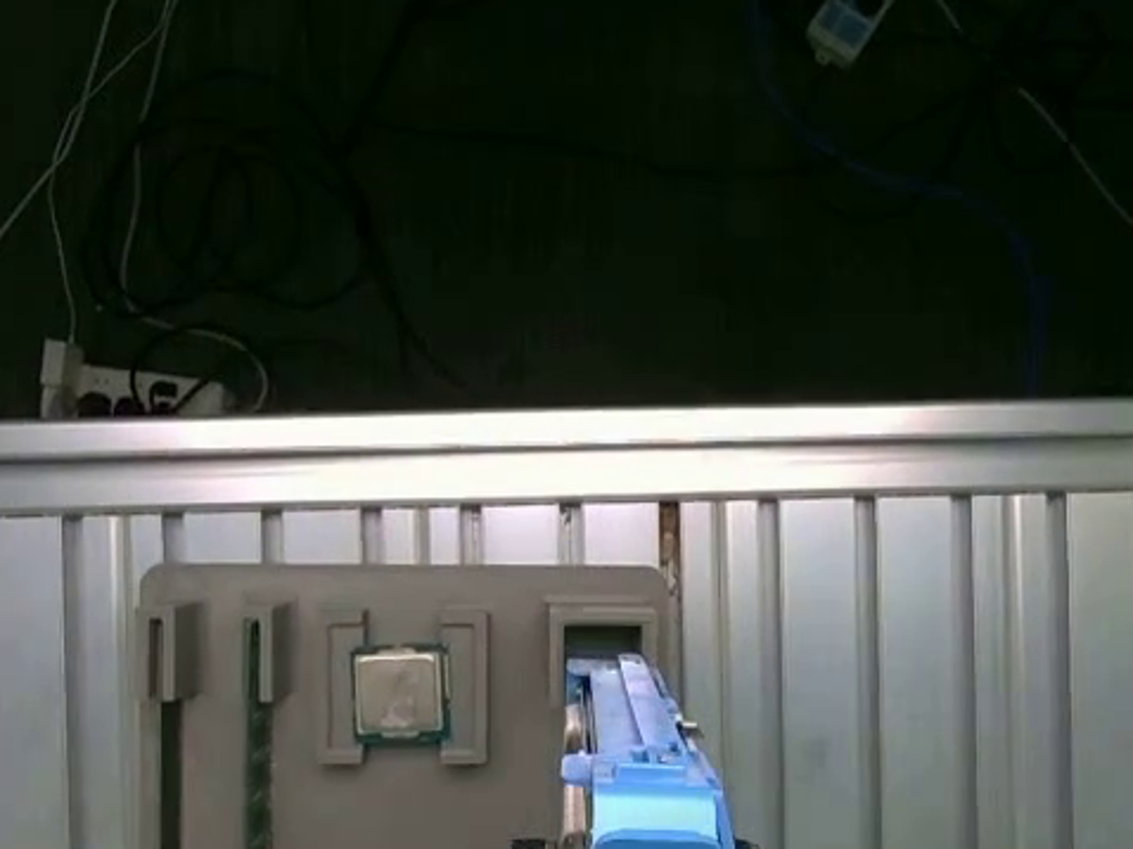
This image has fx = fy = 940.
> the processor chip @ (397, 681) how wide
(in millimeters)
35 mm
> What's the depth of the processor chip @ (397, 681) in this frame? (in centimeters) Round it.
36 cm
